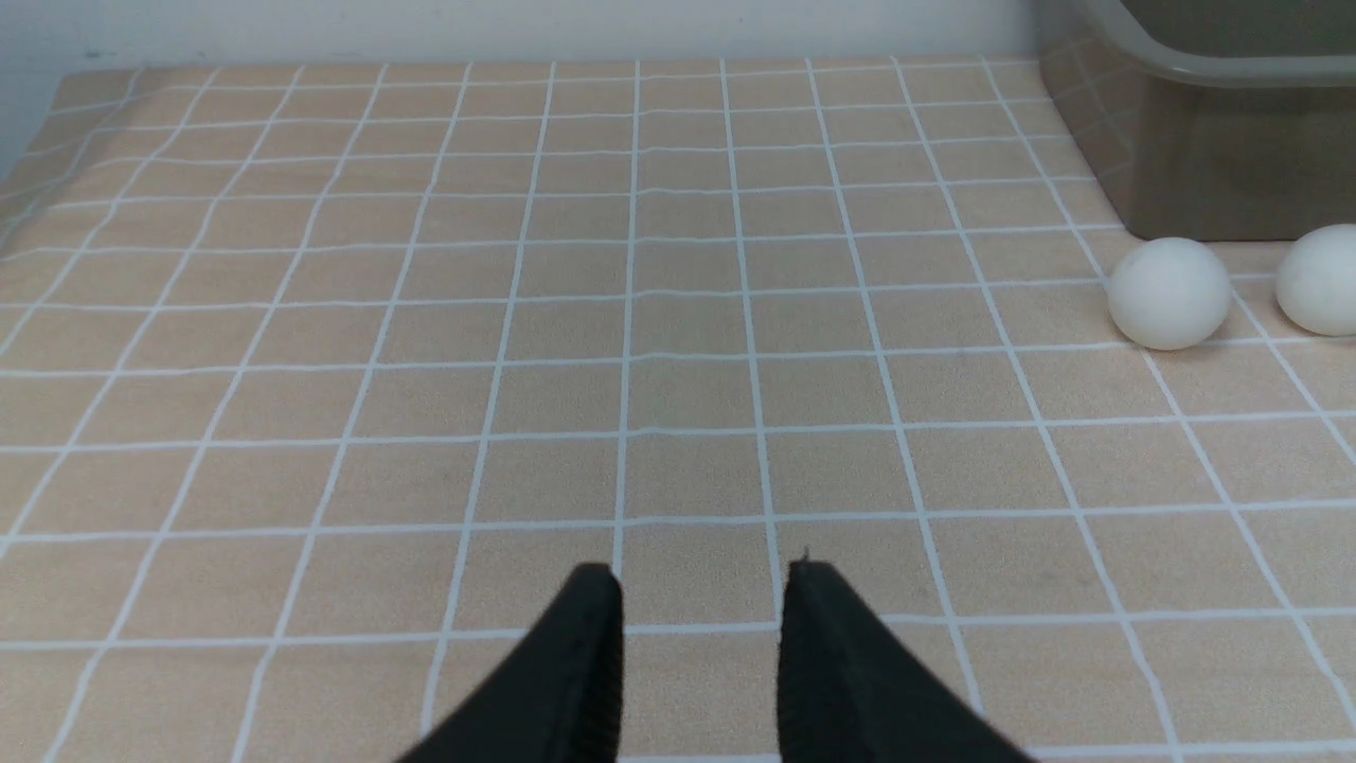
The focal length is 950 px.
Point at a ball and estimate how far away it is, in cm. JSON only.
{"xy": [1170, 289], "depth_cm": 33.7}
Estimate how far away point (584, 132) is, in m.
0.487
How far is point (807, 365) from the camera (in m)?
0.354
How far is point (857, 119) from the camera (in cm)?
49.2
